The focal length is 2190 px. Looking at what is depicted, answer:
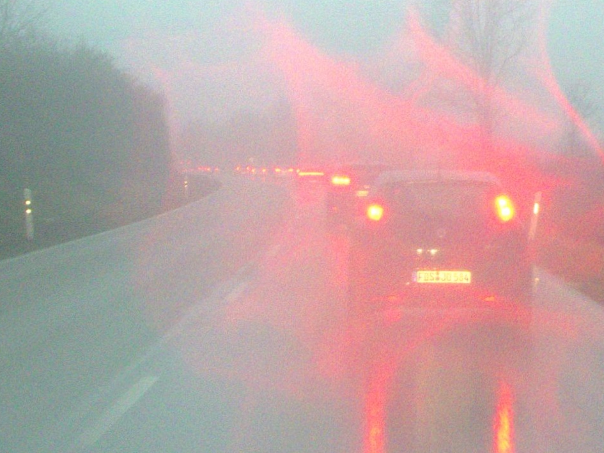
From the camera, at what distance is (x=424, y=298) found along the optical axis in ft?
61.1

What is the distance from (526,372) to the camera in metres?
18.4

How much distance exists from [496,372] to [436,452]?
2.82 feet

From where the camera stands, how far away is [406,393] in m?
18.6

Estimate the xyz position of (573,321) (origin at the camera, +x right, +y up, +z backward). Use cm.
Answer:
(228, -80, -1839)

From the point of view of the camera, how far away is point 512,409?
1856 centimetres

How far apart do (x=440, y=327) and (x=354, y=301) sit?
768mm

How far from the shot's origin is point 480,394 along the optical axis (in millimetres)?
18593

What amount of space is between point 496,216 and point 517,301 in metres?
0.74

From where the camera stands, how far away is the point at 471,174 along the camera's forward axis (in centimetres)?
1885

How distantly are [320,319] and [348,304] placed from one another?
275 mm

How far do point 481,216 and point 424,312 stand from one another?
0.95 metres

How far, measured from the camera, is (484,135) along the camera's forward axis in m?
18.6

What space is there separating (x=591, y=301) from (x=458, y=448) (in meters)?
1.69

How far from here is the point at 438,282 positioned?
1859 centimetres

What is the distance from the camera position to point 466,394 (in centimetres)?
1860

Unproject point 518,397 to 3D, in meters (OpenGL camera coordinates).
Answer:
(1.83, -1.44, -18.58)

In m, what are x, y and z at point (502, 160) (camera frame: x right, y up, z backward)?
(1.72, 0.56, -18.75)
